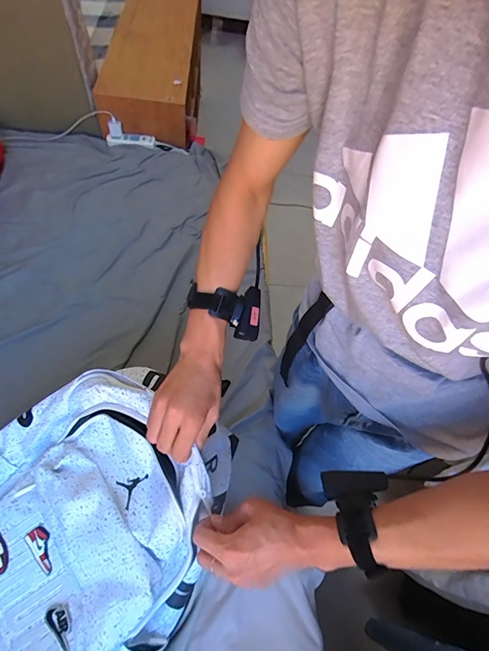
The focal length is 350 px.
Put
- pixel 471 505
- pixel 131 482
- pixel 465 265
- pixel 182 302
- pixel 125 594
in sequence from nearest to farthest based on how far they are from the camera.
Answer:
1. pixel 465 265
2. pixel 471 505
3. pixel 125 594
4. pixel 131 482
5. pixel 182 302

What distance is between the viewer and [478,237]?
0.680 feet

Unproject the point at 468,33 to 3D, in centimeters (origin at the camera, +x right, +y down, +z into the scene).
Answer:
(10.6, -13.8, 16.7)

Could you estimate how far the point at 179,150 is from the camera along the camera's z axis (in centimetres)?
125.5

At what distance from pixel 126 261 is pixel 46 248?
0.250 m

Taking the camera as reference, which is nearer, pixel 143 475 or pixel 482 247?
pixel 482 247

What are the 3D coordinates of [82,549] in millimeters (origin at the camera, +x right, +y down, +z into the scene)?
(-212, 294, 461)

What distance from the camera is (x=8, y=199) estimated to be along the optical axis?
1103 mm

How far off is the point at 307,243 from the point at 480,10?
4.460 feet

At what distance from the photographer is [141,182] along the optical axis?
1.186m

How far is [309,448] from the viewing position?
30.02 inches

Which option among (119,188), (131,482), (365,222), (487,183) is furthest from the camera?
(119,188)

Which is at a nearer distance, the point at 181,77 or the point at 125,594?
the point at 125,594

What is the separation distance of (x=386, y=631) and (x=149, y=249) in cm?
115.2

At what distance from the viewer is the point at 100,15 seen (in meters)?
1.681

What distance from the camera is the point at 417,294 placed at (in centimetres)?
25.1

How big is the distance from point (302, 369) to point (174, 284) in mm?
551

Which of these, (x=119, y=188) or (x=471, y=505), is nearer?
(x=471, y=505)

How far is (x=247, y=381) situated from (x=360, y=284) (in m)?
0.608

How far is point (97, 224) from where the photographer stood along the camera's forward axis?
1.093m

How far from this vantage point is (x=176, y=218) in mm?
1125

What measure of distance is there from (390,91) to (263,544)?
0.401 m

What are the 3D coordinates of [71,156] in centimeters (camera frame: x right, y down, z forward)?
(-59.6, -58.2, 121.2)
